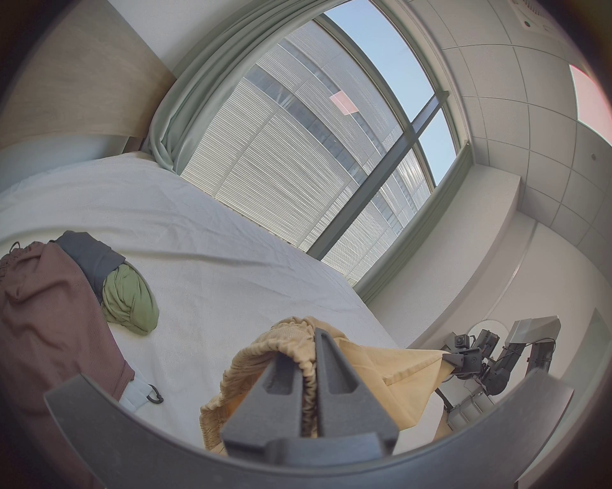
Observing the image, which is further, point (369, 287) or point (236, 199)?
point (369, 287)

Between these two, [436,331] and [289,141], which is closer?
[289,141]

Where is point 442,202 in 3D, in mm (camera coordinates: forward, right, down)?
(1729, 1804, -557)

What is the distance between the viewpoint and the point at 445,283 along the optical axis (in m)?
1.513

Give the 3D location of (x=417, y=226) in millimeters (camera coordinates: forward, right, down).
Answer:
(1730, 1342, -219)

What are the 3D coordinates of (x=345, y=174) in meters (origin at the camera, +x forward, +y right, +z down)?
(1.402, 0.366, -0.632)

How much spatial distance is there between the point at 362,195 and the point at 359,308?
0.987m

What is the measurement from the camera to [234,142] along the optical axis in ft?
3.161

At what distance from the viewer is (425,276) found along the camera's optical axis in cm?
171.4

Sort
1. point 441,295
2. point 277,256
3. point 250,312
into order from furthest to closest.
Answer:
point 441,295 → point 277,256 → point 250,312

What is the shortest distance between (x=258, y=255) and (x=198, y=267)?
359mm

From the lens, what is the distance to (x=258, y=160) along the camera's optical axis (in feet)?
3.571

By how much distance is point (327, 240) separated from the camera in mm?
1548

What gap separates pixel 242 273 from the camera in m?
0.555

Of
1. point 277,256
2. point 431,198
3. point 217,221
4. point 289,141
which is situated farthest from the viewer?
point 431,198

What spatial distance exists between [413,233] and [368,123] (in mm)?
1314

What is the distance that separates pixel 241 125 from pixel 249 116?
0.266ft

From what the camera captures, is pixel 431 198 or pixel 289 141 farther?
pixel 431 198

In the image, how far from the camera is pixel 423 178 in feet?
5.511

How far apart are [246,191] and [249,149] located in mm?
307

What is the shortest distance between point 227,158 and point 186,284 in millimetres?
984

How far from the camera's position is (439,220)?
6.054ft

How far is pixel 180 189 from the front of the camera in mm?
713
